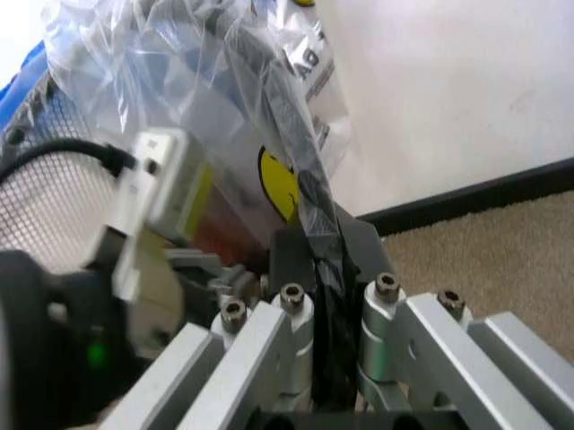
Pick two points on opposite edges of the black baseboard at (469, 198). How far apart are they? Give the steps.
Real size ≈ 4.4 cm
Edge pixels: (466, 187), (473, 212)
Size in the image = √((473 − 466)² + (212 − 187)²) = 26 px
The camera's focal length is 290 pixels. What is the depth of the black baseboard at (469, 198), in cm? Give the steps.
Depth = focal length × real size / size in the image = 290 × 4.4 / 26 = 49.1 cm
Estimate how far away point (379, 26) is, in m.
0.36
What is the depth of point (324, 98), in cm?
36.5
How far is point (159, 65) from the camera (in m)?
0.14
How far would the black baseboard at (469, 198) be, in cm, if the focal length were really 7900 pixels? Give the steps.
Depth = focal length × real size / size in the image = 7900 × 4.4 / 26 = 1336.9 cm
